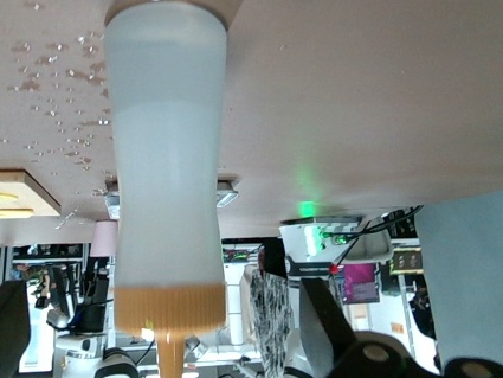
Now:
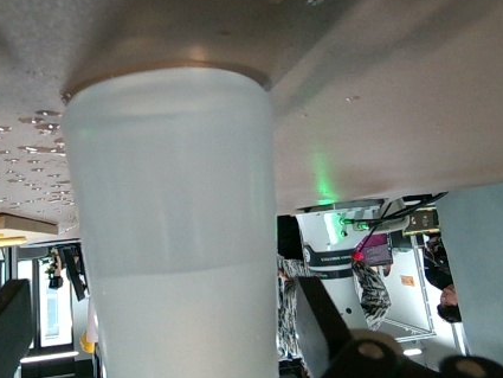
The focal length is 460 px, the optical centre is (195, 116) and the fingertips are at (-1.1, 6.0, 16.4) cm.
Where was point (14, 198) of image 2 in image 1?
[40, 144]
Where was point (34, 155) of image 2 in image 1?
[72, 82]
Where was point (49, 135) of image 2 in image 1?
[88, 59]
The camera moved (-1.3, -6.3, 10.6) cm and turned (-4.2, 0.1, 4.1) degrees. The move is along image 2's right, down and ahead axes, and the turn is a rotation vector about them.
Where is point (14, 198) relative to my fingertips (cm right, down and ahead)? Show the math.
In image 1: (40, 144)
Lens distortion: small
Without the rotation = (40, 144) rotated by (4.2, -0.1, -4.1) degrees = (41, 121)
Shift in y = 121 - 198 = -77 px
Pixels from centre = 121 - 116 = 5 px
Depth = (focal length · move down - pixels from centre · move ahead) / shift = (460 · (-6.3) - 5 · 10.6) / (-77) = (-2898 - 53) / (-77) = -2951 / (-77) = 38.3 cm
Right of the camera = (x - centre x) · depth / focal length = (14 - 195) · 38.3 / 460 = -15.1 cm
Down from the camera = (y - centre y) · depth / focal length = (198 - 116) · 38.3 / 460 = 6.8 cm
Offset = (right, down, depth) - fingertips = (-15.1, 6.8, 38.3) - (-1.1, 6.0, 16.4) = (-14.0, 0.8, 21.9) cm
Between the fingers? no
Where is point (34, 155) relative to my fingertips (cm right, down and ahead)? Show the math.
In image 1: (72, 82)
Lens distortion: small
Without the rotation = (72, 82) rotated by (4.2, -0.1, -4.1) degrees = (67, 57)
Shift in y = 57 - 155 = -98 px
Pixels from centre = 57 - 116 = -59 px
Depth = (focal length · move down - pixels from centre · move ahead) / shift = (460 · (-6.3) - (-59) · 10.6) / (-98) = (-2898 - (-625.4)) / (-98) = -2272.6 / (-98) = 23.2 cm
Right of the camera = (x - centre x) · depth / focal length = (34 - 195) · 23.2 / 460 = -8.1 cm
Down from the camera = (y - centre y) · depth / focal length = (155 - 116) · 23.2 / 460 = 2.0 cm
Offset = (right, down, depth) - fingertips = (-8.1, 2.0, 23.2) - (-1.1, 6.0, 16.4) = (-7.0, -4.0, 6.8) cm
Between the fingers? no
